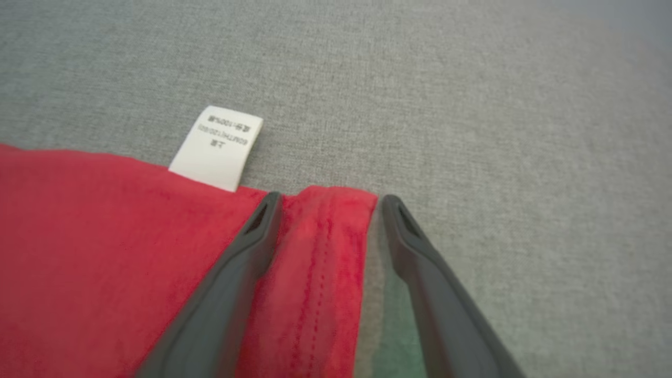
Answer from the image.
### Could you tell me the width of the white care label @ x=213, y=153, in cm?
around 2.5cm

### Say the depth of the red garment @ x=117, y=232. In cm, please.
around 8.7cm

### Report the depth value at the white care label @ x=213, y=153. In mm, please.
around 95mm

